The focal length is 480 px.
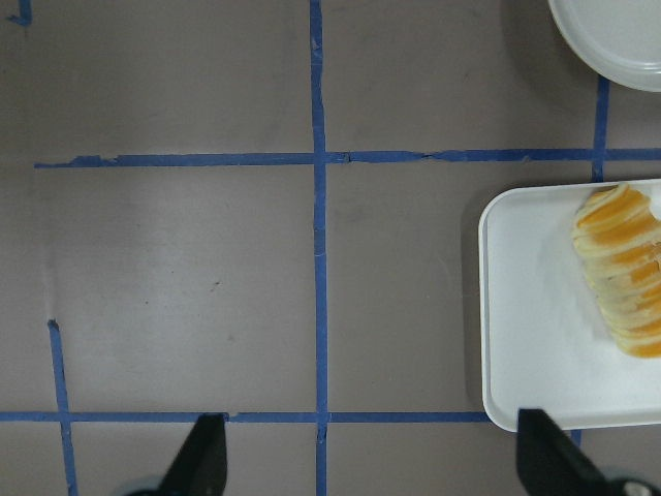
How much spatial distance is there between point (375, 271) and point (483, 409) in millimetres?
165

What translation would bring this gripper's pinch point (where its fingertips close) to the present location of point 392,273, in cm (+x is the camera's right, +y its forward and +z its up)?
(4.2, 26.6, 3.5)

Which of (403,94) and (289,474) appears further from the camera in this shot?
(289,474)

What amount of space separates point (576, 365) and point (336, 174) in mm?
277

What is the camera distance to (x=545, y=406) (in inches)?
17.35

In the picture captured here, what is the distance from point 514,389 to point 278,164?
0.294 metres

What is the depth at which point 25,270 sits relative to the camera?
0.431 metres

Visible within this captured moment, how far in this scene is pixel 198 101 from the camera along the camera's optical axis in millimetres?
406

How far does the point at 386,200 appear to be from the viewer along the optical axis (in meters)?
0.416

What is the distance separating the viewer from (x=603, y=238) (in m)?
0.382

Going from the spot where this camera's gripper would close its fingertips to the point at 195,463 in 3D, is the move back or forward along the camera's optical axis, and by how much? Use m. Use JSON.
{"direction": "back", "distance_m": 0.043}

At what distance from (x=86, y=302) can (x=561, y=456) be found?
1.389 ft

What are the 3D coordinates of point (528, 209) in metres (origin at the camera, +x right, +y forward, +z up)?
(0.168, 0.413, 0.033)

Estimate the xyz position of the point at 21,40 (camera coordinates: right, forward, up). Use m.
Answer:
(-0.262, 0.401, 0.174)

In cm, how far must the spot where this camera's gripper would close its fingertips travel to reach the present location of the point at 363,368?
28.5

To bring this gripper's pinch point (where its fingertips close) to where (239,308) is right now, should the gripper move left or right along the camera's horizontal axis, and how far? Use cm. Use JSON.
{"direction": "left", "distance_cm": 9.6}

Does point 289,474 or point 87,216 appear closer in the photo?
point 87,216

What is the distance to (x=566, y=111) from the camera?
40.2 centimetres

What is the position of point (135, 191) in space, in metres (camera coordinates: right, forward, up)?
(-0.172, 0.419, 0.049)

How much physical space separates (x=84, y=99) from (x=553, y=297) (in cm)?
44.1

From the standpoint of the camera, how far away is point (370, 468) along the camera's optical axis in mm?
456

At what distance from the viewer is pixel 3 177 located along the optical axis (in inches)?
16.48

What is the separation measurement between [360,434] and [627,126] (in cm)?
35.8

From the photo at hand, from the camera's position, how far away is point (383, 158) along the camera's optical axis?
41.0 centimetres
